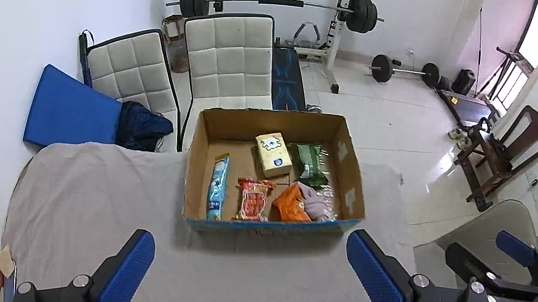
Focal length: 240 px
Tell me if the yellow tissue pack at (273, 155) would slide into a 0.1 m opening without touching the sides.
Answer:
yep
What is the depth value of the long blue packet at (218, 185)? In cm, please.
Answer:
Roughly 47.8 cm from the viewpoint.
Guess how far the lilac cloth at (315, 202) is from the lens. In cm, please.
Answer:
Somewhere near 44.1 cm.
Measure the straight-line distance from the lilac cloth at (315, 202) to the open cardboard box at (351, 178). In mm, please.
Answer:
Roughly 90 mm.
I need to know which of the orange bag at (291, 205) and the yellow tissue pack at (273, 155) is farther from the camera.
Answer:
The yellow tissue pack is further.
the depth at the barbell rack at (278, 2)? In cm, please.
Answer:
135.5 cm.
